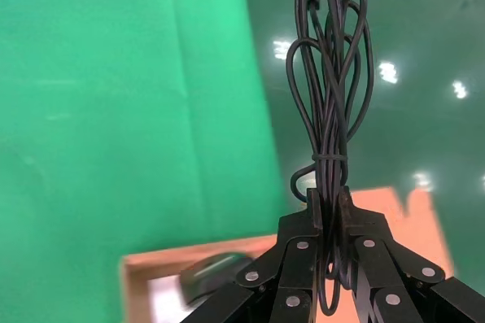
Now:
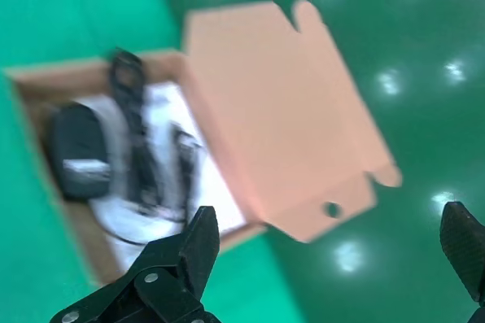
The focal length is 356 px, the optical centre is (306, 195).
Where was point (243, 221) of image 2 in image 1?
out of view
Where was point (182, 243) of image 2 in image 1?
on the gripper
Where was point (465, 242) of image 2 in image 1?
on the gripper
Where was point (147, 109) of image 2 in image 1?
hidden
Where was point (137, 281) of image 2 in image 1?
on the gripper
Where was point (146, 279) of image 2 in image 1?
on the gripper
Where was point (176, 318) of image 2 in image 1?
on the gripper
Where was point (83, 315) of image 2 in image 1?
on the gripper
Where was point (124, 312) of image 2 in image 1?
on the gripper
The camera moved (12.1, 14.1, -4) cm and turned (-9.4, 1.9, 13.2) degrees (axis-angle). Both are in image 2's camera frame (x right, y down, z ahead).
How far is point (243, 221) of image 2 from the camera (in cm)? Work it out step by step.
Match in image 1: out of view, so can't triangulate
Depth by eye: about 46.9 cm
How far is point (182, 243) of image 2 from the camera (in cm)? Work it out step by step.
Match in image 1: it moves with the camera, so can't triangulate
Depth by eye: about 11.5 cm
